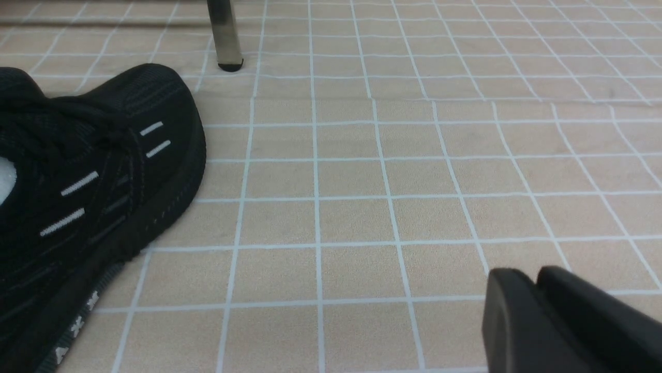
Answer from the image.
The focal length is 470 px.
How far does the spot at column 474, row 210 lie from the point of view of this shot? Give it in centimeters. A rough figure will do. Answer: 31 centimeters
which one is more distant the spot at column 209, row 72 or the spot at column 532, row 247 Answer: The spot at column 209, row 72
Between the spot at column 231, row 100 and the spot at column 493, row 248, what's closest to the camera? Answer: The spot at column 493, row 248
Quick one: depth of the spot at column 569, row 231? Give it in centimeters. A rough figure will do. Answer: 29 centimeters
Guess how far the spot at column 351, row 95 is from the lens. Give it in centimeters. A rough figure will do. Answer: 40 centimeters
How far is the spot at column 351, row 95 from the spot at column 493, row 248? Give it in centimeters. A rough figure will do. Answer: 18 centimeters
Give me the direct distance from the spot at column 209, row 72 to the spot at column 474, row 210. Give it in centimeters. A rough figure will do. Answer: 26 centimeters
